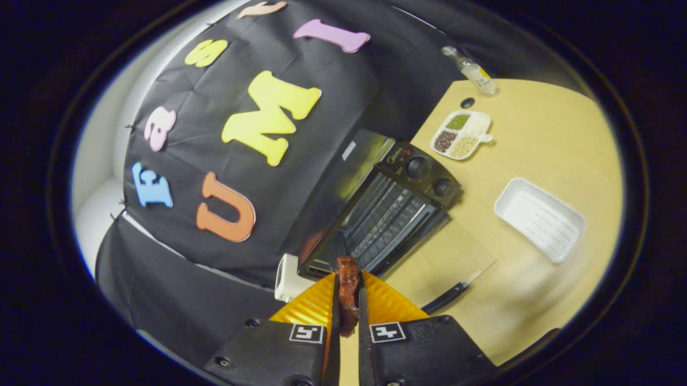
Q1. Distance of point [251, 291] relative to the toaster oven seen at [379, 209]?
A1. Straight line: 89.4cm.

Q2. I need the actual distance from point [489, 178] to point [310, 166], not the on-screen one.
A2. About 56.1cm apart.

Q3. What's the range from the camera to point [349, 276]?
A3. About 11.4cm from the camera.

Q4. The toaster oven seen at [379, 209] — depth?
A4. Roughly 47.8cm from the viewpoint.

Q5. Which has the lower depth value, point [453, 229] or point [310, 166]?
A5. Point [453, 229] is nearer.

